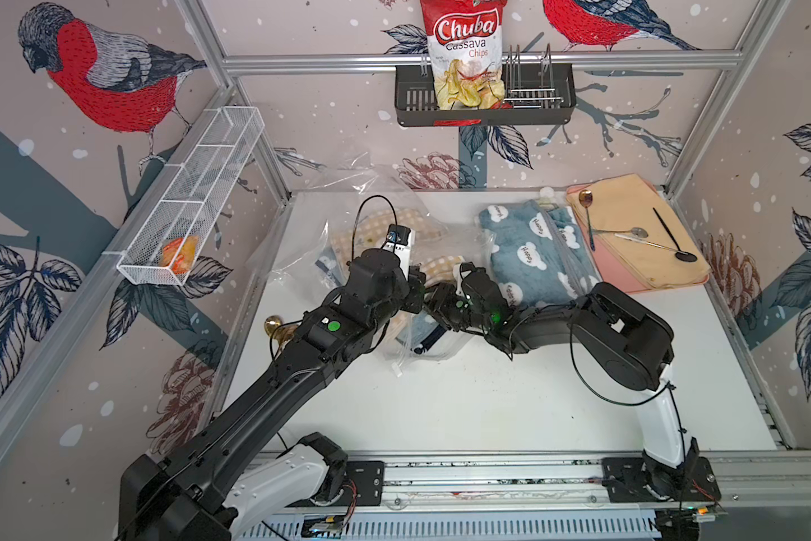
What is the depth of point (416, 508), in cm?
72.7
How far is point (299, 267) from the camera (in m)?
1.05
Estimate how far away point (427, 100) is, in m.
0.96
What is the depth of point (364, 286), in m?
0.55
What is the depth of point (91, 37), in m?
0.64
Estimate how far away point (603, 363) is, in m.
0.55
